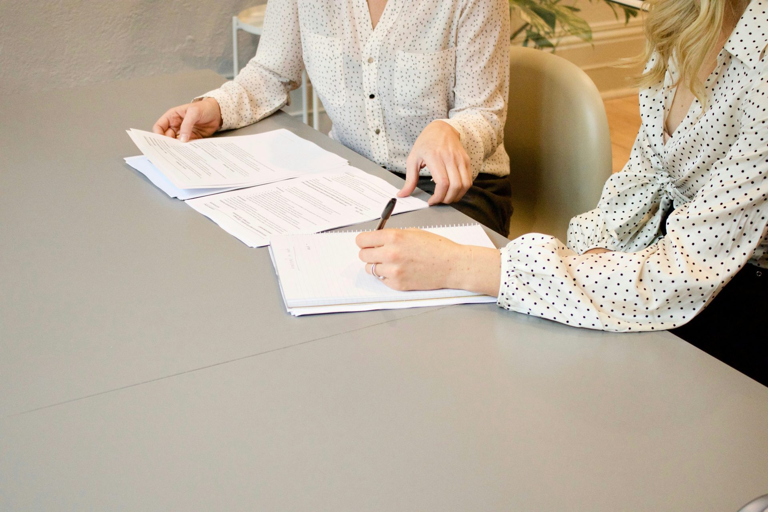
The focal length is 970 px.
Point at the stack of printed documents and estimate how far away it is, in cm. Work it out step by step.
Position in the image: (263, 183)
Edge pixels: (125, 160), (427, 206)
Span in pixels = √((427 − 125)² + (206 − 160)²) = 305 px
Physical span ≈ 36.1 cm
Distance = focal length × physical span / span in pixels = 970 × 36.1 / 305 = 114.8 cm
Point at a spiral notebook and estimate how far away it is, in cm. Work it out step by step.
Position in the image: (348, 278)
Edge pixels: (277, 275), (495, 298)
Span in pixels = √((495 − 277)² + (298 − 275)²) = 219 px
Physical span ≈ 21.9 cm
Distance = focal length × physical span / span in pixels = 970 × 21.9 / 219 = 97.0 cm
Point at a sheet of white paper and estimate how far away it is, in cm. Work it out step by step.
Position in the image: (301, 205)
Edge pixels: (193, 207), (425, 203)
Span in pixels = √((425 − 193)² + (207 − 203)²) = 232 px
Physical span ≈ 26.5 cm
Distance = focal length × physical span / span in pixels = 970 × 26.5 / 232 = 110.8 cm
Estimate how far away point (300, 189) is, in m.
1.142
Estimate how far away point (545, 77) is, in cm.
134.3
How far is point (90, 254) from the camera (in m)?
0.999
